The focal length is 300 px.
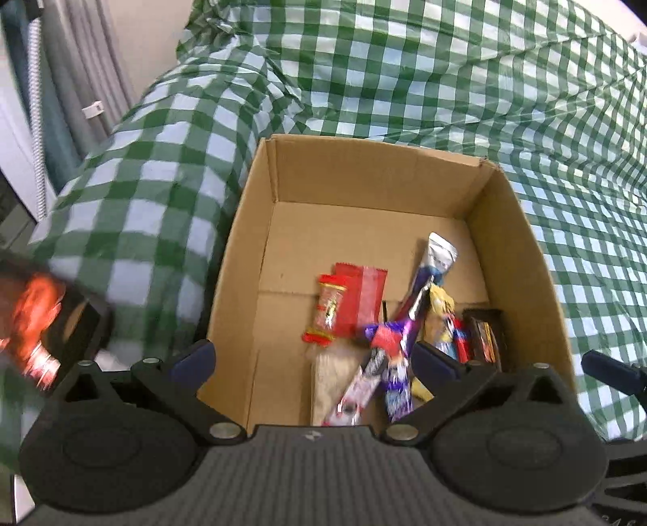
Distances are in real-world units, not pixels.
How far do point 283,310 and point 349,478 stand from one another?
256mm

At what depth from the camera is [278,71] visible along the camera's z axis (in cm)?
44.2

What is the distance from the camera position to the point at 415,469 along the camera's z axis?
46mm

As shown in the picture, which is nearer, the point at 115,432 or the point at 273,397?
the point at 115,432

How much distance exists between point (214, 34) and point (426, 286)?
568 mm

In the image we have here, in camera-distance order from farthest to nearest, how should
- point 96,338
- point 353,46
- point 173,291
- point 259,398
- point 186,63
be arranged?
point 353,46 → point 186,63 → point 259,398 → point 173,291 → point 96,338

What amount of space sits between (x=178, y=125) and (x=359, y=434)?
0.313 metres

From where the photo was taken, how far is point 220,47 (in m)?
0.390

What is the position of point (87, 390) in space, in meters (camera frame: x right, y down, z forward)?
(-0.074, 0.039, 0.071)

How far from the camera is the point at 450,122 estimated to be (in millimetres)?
474

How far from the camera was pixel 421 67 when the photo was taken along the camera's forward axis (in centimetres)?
42.8

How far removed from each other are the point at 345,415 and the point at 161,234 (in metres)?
0.199

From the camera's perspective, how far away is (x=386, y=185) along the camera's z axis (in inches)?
13.47

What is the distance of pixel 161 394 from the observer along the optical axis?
0.228 feet

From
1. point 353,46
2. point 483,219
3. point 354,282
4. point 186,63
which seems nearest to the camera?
point 354,282

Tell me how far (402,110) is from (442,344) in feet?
1.425

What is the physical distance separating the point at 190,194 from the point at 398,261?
0.760 ft

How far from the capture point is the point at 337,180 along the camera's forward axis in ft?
1.123

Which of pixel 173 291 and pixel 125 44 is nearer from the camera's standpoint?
pixel 173 291

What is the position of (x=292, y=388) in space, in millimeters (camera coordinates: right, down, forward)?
(-20, 107, 258)

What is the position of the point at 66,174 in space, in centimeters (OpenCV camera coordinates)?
(-58.1, -22.2, 49.4)

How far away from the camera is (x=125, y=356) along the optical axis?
0.507ft

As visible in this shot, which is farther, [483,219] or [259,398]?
[483,219]
